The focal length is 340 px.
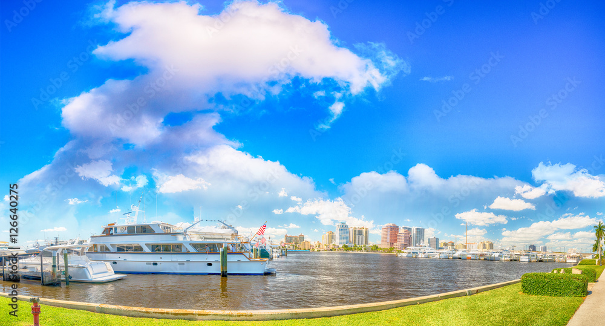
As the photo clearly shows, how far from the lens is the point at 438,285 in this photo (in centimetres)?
3831

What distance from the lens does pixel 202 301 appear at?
2275 cm

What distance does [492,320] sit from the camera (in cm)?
1240

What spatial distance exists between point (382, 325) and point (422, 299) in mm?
5103

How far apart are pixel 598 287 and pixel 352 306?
1762 centimetres

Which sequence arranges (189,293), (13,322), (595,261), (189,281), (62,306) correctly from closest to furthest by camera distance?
(13,322) → (62,306) → (189,293) → (189,281) → (595,261)

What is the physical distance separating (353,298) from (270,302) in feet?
22.3

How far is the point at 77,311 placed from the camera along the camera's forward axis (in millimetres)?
13750

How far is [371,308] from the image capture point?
14.1 metres

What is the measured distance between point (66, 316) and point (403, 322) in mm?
12400

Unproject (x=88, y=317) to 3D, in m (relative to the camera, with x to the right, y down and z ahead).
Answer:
(-8.02, 5.77, 12.86)

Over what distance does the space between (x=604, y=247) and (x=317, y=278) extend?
74.4 meters

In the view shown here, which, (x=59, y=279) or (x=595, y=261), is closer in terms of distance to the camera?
(x=59, y=279)

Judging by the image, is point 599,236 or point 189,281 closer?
point 189,281

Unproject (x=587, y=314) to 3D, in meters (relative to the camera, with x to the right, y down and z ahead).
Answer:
(11.03, 5.88, 13.32)

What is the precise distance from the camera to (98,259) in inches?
1576

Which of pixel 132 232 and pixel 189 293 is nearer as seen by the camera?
pixel 189 293

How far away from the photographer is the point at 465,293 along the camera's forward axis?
1869 cm

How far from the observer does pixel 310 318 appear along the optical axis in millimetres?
13031

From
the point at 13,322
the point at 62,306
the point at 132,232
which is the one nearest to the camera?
the point at 13,322

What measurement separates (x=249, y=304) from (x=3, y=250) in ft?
153

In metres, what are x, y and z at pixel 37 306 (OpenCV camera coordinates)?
(-7.06, 3.82, 9.15)

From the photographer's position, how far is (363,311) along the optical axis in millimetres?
13836
